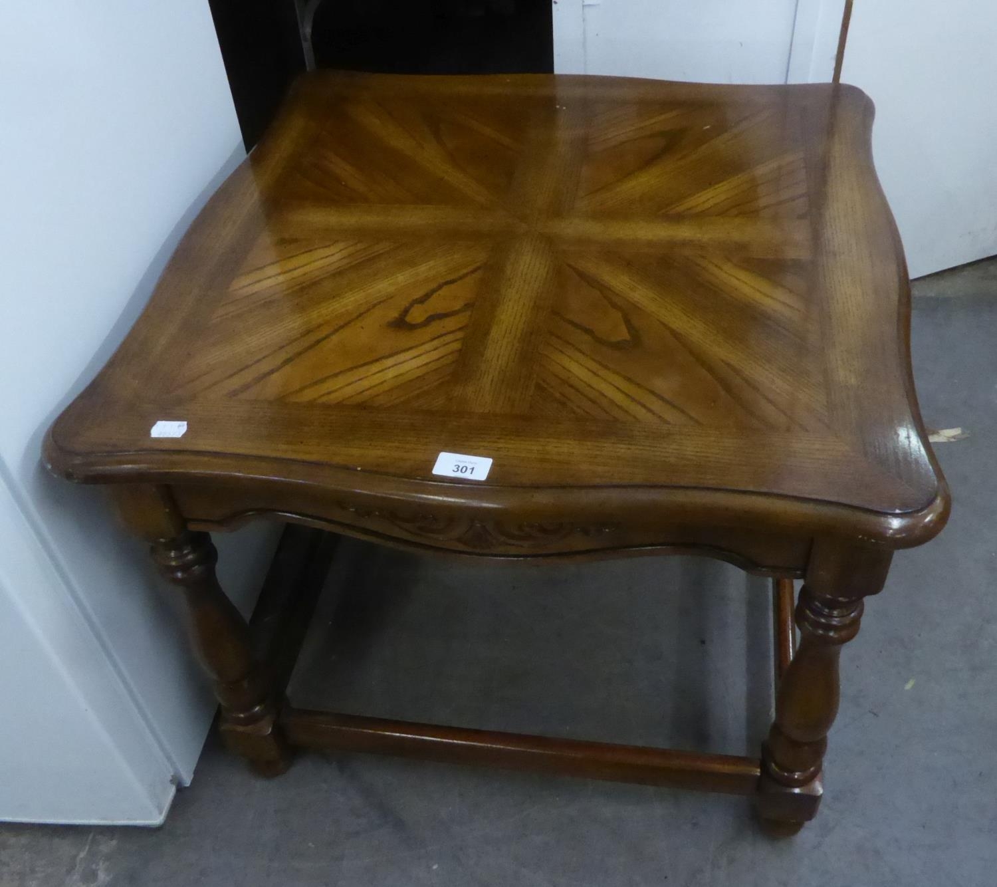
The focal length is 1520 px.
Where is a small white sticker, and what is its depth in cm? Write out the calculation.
Pixel: (462, 466)
Edge pixels: (434, 465), (490, 468)
Apparent span = √((490 - 434)² + (468 - 465)²) = 56 px
True span ≈ 3.9 cm
Distance from the camera = focal length × true span / apparent span = 1520 × 3.9 / 56 = 105.9 cm
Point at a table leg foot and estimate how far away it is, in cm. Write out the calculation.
Pixel: (258, 745)
Edge pixels: (221, 721), (290, 765)
Apparent span = √((290 - 221)² + (765 - 721)²) = 82 px
True span ≈ 7.5 cm
Distance from the camera = focal length × true span / apparent span = 1520 × 7.5 / 82 = 139.0 cm
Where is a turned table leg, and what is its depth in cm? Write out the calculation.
Pixel: (813, 685)
Edge pixels: (775, 833), (849, 550)
Apparent span = √((849 - 775)² + (833 - 550)²) = 293 px
True span ≈ 23.1 cm
Distance from the camera = focal length × true span / apparent span = 1520 × 23.1 / 293 = 119.8 cm
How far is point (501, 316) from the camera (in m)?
1.193
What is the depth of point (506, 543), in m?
1.111
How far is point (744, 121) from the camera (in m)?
1.400
